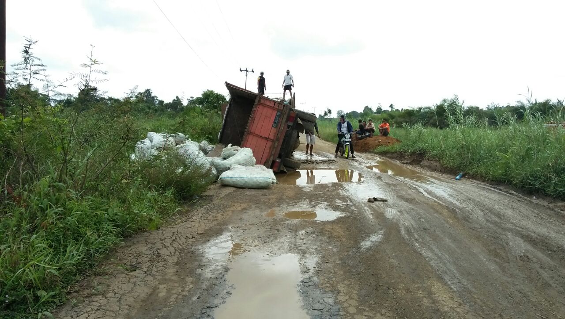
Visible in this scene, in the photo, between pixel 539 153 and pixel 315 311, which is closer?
pixel 315 311

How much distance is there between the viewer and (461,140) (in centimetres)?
1091

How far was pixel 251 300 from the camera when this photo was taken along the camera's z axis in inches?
118

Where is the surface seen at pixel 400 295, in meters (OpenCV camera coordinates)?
(0.95, 1.10, 3.00)

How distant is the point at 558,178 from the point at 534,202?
0.60 m

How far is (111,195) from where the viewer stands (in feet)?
14.7

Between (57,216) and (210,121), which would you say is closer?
(57,216)

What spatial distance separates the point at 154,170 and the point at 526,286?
4.96 m

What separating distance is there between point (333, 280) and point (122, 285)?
1.79m

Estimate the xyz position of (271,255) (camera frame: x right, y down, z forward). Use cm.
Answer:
(-12, 101, 388)

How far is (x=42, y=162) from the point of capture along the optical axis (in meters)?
4.30

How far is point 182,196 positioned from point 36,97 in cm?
264

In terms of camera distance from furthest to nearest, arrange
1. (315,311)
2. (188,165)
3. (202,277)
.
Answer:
(188,165), (202,277), (315,311)

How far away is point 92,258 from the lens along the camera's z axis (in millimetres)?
3467

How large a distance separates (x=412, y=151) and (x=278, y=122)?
6.71 meters

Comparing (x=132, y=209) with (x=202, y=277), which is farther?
(x=132, y=209)

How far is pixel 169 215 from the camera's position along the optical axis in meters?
5.17

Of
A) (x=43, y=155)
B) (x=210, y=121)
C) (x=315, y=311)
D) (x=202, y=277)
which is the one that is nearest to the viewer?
(x=315, y=311)

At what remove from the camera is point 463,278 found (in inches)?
132

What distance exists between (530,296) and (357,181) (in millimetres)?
5743

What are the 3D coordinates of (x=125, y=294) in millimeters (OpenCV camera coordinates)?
(-1256, 1074, 2973)

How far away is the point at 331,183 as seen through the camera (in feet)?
27.2

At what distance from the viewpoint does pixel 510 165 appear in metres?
8.01
